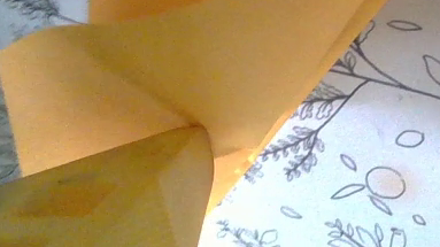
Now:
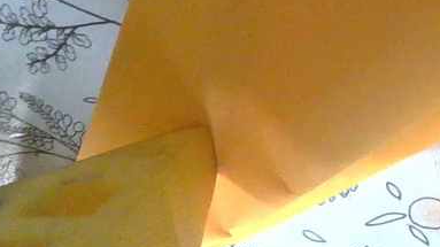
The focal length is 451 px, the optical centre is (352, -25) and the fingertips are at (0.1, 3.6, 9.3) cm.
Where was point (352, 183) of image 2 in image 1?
[311, 158]
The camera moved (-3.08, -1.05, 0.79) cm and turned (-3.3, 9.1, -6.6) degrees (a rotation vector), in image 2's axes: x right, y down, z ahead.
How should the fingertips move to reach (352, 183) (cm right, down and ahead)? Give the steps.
Same point in image 1: (311, 158)
Lens distortion: small
Corrected for the turn = (311, 158) rotated by (3.3, -9.1, 6.6) degrees = (219, 123)
Parallax in x = 219 - 352 = -133 px
Pixels from centre = 219 - 352 = -133 px
Depth = (focal length * move right - pixels from centre * move ahead) / parallax = (451 * (-3.08) - (-133) * 0.79) / (-133) = (-1389.08 - (-105.07)) / (-133) = -1284.01 / (-133) = 9.7 cm
Right of the camera = (x - centre x) * depth / focal length = (352 - 352) * 9.7 / 451 = 0.0 cm
Down from the camera = (y - centre y) * depth / focal length = (183 - (-25)) * 9.7 / 451 = 4.5 cm
From the fingertips = (right, down, depth) - fingertips = (0.0, 4.5, 9.7) - (0.1, 3.6, 9.3) = (-0.1, 0.9, 0.4) cm
Between the fingers? yes
